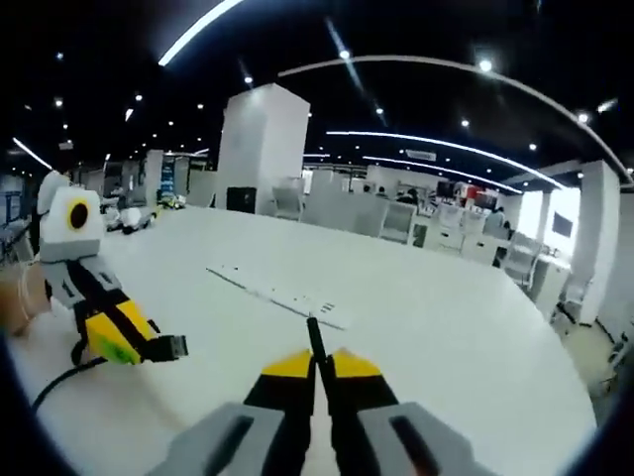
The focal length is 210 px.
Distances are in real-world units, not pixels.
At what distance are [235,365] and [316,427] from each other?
0.085m

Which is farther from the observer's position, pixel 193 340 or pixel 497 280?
pixel 497 280

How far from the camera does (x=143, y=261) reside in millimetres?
274

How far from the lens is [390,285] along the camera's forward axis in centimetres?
33.2

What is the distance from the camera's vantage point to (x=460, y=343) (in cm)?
19.5

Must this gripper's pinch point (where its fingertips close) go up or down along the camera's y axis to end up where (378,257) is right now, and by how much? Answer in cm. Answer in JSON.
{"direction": "up", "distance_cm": 4.2}

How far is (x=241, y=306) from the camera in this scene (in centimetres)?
22.7

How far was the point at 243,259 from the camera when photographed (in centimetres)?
35.0

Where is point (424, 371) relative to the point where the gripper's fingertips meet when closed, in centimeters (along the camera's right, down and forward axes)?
(9.0, 6.0, 3.1)

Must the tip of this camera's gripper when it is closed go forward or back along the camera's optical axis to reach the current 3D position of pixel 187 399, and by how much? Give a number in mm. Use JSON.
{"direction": "back", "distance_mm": 25}

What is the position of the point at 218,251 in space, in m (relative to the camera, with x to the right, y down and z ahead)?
(-0.193, 0.000, 0.367)

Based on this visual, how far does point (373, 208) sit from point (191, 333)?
34.93 inches

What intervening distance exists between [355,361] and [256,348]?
115mm

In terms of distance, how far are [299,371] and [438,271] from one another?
435mm

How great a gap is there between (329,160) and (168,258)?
4.815 m

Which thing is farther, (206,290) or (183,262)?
(183,262)

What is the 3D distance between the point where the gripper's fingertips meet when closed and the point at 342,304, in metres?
0.135

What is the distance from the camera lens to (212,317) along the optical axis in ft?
0.651

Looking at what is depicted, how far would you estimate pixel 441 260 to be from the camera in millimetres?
501

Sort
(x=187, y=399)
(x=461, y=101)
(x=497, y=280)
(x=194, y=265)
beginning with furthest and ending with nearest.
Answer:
(x=461, y=101) → (x=497, y=280) → (x=194, y=265) → (x=187, y=399)

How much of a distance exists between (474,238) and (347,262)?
6.282ft

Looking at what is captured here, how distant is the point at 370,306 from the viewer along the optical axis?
264 millimetres

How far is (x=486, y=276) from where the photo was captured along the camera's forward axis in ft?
1.409

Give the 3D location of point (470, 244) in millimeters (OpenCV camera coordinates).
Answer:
(1471, -67, 1662)

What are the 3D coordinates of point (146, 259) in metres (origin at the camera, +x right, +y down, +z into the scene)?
(-0.314, 0.014, 0.282)

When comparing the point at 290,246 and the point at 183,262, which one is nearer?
the point at 183,262

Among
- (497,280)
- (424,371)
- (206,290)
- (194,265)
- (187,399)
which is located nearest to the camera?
(187,399)
